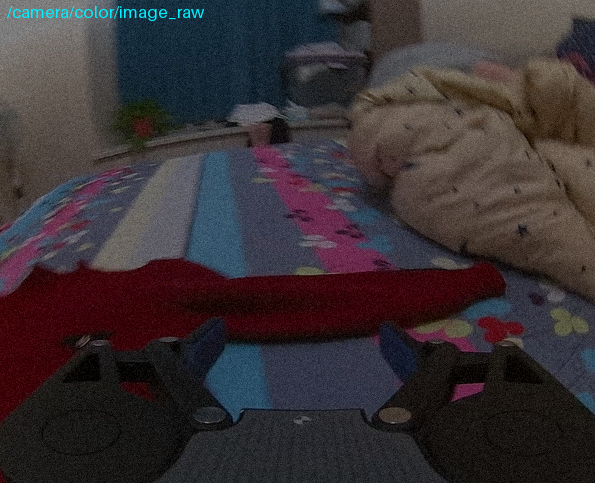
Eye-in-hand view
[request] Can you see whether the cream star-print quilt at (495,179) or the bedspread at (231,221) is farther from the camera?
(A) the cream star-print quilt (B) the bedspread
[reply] (B)
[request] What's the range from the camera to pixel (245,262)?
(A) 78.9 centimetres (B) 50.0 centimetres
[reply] (B)
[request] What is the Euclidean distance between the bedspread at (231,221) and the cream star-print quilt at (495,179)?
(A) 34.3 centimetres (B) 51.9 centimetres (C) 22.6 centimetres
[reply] (B)
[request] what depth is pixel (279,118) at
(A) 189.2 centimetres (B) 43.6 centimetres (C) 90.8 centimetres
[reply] (A)
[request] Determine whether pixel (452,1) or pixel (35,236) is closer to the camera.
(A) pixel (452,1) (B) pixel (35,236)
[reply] (B)
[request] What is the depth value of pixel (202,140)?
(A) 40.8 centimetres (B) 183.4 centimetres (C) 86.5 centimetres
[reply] (B)
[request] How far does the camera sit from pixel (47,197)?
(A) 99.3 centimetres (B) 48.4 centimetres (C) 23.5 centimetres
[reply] (A)
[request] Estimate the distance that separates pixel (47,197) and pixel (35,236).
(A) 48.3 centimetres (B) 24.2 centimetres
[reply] (A)
